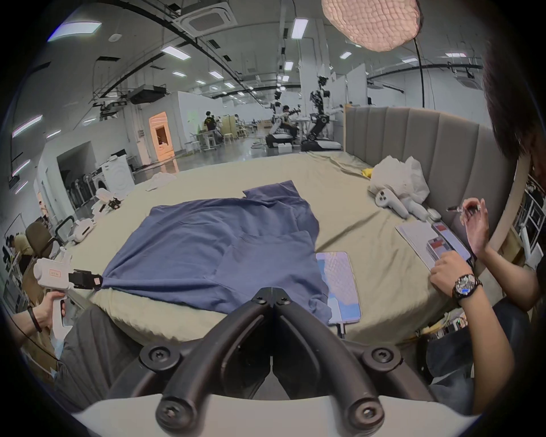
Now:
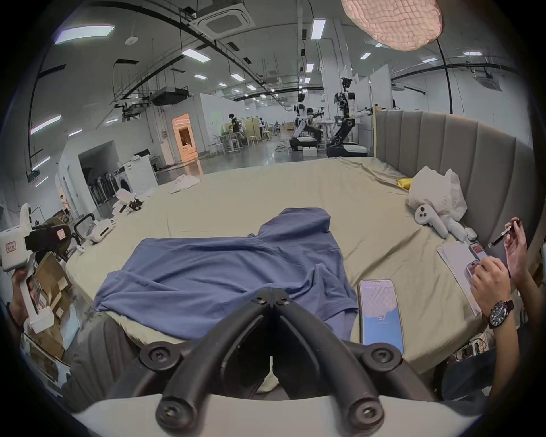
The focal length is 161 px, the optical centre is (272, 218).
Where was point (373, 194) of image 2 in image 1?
[336, 183]
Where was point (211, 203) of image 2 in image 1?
[186, 196]
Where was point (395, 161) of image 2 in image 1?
[362, 153]
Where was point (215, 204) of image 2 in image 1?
[190, 197]
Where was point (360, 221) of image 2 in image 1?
[320, 205]
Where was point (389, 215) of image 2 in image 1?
[349, 199]
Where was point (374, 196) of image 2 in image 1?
[337, 184]
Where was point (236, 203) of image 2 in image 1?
[209, 195]
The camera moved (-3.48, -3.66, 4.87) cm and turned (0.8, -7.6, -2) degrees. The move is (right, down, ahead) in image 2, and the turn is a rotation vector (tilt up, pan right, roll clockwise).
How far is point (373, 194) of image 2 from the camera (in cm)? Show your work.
Same point in image 1: (336, 183)
Lens distortion: too large to triangulate
Estimated depth ~ 53.7 cm
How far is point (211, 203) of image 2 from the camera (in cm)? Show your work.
Same point in image 1: (186, 196)
Lens distortion: too large to triangulate
Estimated depth ~ 67.3 cm
